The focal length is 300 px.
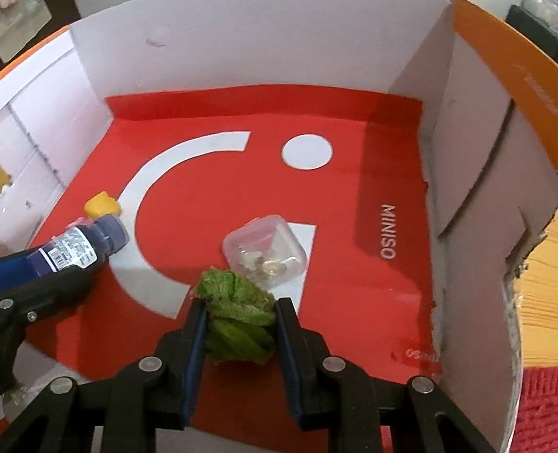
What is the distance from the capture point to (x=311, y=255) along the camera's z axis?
5.89 inches

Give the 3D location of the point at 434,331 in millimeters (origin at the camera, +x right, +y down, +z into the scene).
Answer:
(74, 48, 119)

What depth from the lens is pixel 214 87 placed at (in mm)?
201

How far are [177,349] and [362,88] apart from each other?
0.184 m

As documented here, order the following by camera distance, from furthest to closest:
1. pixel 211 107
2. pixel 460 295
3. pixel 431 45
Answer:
pixel 211 107
pixel 431 45
pixel 460 295

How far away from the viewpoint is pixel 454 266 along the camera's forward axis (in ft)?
0.425

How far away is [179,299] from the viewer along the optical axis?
138 millimetres

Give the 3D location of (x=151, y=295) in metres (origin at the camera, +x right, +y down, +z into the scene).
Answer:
(-0.065, 0.036, 0.140)

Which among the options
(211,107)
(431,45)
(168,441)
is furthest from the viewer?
(211,107)

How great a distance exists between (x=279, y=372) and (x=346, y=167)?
12.5 cm

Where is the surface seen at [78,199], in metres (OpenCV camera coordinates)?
(-0.149, -0.021, 0.185)

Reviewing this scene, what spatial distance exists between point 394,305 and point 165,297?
11.2 cm

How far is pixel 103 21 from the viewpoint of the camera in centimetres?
15.5

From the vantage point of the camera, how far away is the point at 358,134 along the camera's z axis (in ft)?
0.635

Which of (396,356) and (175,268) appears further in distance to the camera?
(175,268)

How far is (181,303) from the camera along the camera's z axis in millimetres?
137

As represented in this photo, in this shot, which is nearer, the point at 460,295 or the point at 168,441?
the point at 168,441

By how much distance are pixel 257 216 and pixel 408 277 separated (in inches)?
3.45

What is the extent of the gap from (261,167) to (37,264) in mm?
144

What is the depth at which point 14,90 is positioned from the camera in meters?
0.124

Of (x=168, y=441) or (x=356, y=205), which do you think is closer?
(x=168, y=441)

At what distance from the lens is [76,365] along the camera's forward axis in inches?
4.47

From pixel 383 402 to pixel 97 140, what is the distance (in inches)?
10.82
